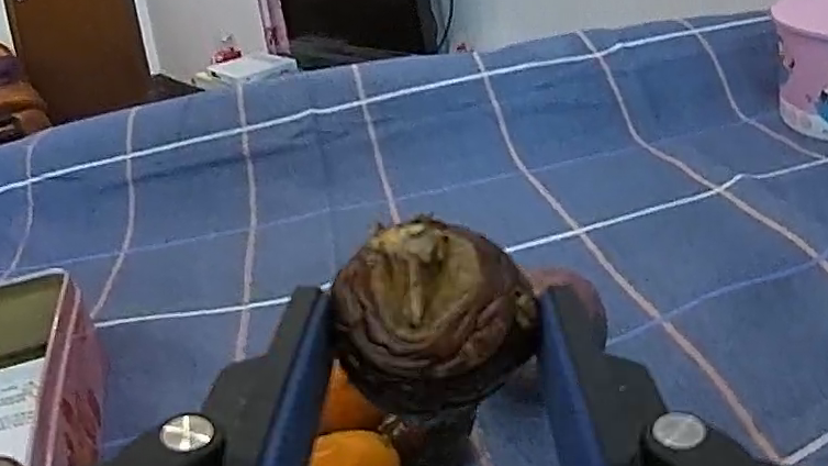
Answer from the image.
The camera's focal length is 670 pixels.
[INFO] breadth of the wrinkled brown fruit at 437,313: 3.5 centimetres
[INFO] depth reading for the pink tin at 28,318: 27.8 centimetres
